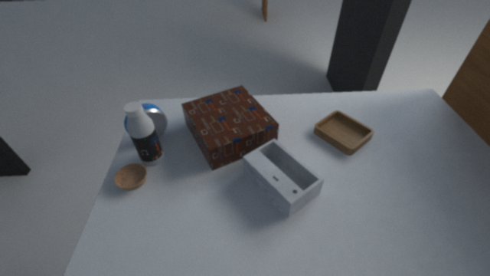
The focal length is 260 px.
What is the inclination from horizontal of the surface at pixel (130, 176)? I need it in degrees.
1
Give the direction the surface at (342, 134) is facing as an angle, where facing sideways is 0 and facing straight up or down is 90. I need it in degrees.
90
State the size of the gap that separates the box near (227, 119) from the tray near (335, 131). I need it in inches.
4
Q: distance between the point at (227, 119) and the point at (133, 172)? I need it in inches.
9
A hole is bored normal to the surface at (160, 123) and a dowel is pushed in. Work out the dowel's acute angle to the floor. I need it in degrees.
0
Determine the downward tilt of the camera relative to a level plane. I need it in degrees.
44
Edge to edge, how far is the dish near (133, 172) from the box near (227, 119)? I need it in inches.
5
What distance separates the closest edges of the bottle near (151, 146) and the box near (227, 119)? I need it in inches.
3
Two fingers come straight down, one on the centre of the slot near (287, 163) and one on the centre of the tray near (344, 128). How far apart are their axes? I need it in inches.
7
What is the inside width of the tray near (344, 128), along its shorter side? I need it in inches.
3
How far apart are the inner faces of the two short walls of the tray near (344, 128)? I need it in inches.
4
